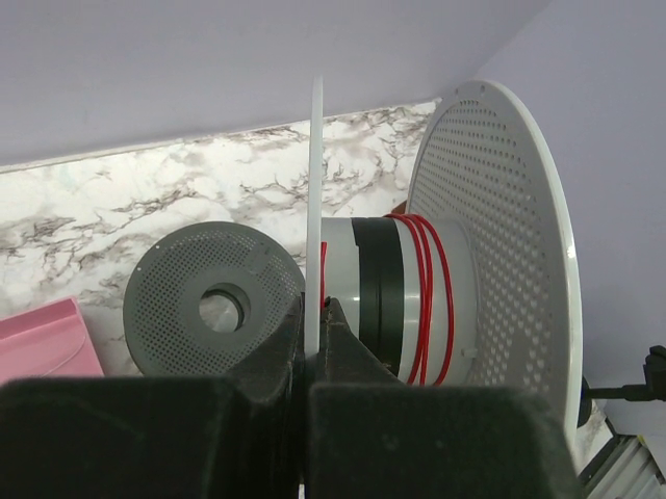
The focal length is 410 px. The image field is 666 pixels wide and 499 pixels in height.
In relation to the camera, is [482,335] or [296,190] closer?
[482,335]

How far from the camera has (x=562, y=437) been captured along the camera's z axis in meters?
0.032

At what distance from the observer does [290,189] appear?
601 millimetres

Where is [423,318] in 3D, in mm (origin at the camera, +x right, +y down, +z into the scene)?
(33, 24, 154)

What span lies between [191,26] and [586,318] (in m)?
0.792

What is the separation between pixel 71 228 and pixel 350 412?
52.7cm

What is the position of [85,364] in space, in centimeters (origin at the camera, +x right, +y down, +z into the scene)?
(-26.1, 11.5, 42.1)

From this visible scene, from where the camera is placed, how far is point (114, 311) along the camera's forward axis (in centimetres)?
45.4

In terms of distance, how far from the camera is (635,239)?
0.656 metres

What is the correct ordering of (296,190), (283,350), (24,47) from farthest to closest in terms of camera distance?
(296,190)
(24,47)
(283,350)

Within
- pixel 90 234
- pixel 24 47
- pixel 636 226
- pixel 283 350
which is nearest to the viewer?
pixel 283 350

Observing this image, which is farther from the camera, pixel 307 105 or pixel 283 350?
pixel 307 105

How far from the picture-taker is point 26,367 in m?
0.400

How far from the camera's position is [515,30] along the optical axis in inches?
27.25

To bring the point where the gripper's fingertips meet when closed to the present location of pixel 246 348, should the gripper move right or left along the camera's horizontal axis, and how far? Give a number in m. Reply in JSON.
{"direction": "left", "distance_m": 0.090}

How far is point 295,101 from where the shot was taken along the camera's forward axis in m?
0.602

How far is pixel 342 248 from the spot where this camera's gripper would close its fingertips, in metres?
0.026

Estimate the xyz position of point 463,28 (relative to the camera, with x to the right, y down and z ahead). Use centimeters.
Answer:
(19.5, -34.4, 61.5)

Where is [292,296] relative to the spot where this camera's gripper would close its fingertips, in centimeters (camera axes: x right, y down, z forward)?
(-4.4, 3.1, 33.0)

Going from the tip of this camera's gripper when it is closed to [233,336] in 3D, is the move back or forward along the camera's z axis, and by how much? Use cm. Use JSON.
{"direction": "forward", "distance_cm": 28.7}

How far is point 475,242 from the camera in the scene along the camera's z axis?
0.511 feet

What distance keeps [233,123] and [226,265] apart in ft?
0.781

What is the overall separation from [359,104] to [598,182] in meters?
0.421

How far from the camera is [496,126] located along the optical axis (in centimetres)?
14.1

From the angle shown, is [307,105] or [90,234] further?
[307,105]

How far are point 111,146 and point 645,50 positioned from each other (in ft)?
2.429

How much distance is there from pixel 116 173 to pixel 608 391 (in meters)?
0.786
